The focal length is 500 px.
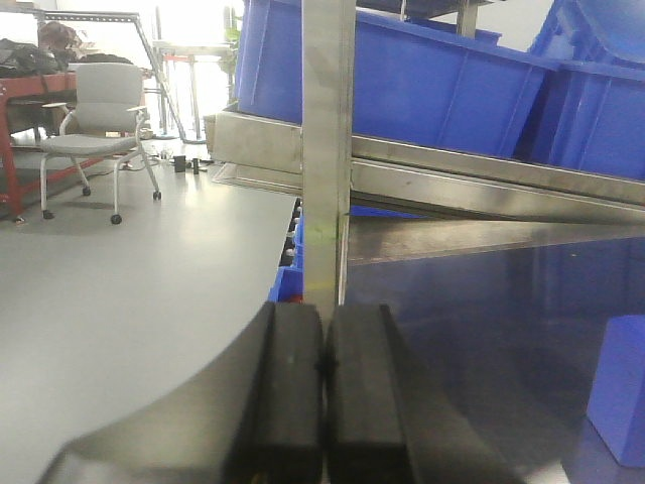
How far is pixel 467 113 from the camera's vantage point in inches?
29.60

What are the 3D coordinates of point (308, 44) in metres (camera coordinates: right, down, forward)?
(0.000, -0.209, 0.596)

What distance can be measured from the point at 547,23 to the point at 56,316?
168.7cm

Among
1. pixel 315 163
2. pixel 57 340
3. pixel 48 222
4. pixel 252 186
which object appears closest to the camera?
pixel 315 163

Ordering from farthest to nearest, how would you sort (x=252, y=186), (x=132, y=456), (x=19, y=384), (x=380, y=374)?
(x=19, y=384) → (x=252, y=186) → (x=380, y=374) → (x=132, y=456)

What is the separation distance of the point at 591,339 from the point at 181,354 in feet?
4.382

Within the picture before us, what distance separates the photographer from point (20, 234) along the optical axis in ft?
8.141

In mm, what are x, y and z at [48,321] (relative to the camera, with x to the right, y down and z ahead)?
(-880, 343, 1708)

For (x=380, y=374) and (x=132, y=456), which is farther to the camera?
(x=380, y=374)

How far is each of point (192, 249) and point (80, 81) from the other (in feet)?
4.248

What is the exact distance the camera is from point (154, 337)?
1621 mm

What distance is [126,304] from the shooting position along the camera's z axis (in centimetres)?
181.8

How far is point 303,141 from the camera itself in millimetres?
634

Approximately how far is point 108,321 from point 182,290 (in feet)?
0.968

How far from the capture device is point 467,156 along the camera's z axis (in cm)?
70.0

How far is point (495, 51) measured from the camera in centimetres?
71.7

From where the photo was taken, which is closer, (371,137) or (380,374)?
(380,374)

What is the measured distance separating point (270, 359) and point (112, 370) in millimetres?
1537

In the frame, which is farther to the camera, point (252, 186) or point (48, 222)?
point (48, 222)

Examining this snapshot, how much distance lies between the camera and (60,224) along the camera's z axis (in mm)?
2602

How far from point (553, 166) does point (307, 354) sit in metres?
0.714

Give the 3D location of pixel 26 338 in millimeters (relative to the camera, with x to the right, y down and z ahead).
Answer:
(-902, 378, 1613)

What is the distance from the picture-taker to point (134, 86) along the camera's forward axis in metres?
2.867
